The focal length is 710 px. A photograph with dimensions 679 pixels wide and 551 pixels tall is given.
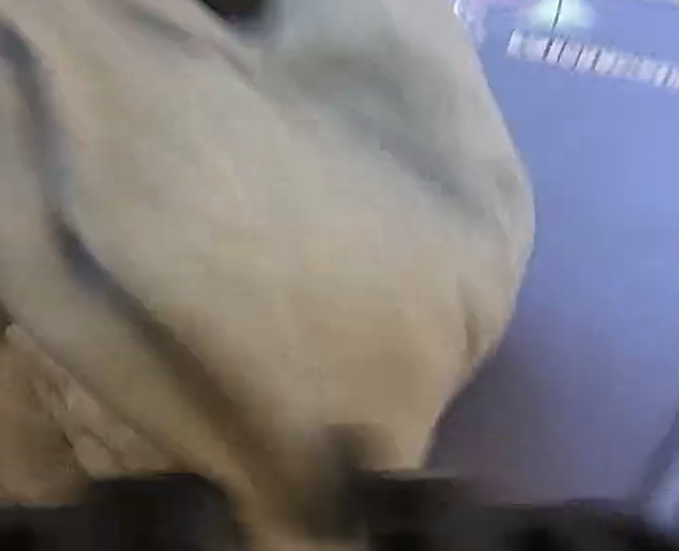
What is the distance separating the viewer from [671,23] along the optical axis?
76.0 cm

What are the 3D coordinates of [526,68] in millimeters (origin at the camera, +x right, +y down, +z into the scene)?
(171, -185, 605)

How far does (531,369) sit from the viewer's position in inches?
12.33

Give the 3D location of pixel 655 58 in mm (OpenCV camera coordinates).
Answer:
(328, -219, 654)

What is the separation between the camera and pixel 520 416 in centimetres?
29.0

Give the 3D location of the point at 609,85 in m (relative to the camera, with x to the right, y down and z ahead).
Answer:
(0.243, -0.167, 0.587)

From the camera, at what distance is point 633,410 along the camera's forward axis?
0.290 m

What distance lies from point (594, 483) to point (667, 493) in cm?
3.1

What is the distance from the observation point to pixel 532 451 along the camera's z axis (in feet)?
0.900

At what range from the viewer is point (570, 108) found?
54.3cm

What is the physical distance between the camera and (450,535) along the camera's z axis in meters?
0.079

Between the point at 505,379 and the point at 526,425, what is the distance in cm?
2.8

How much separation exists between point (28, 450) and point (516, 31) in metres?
0.652

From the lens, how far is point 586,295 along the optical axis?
1.175 feet

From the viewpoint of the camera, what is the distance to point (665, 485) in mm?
240
